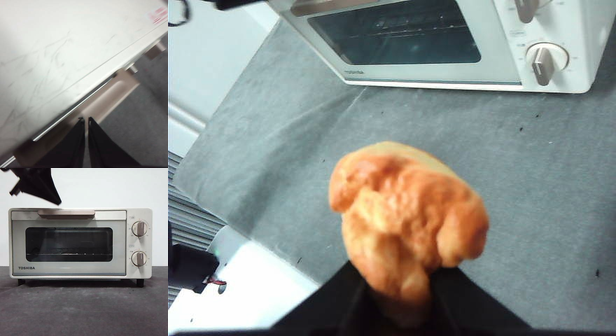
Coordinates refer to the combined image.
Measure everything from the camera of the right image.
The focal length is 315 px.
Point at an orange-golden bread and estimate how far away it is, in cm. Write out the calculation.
Location: (403, 221)
Edge pixels: (333, 169), (447, 267)
Size in pixels = √((447 - 333)² + (267 - 169)²) = 150 px
Physical size ≈ 4.3 cm
Depth = focal length × physical size / size in pixels = 315 × 4.3 / 150 = 9.0 cm
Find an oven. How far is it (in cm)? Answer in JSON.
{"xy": [448, 35], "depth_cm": 33.6}
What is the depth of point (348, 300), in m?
0.076
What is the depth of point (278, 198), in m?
0.521
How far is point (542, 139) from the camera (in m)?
0.338
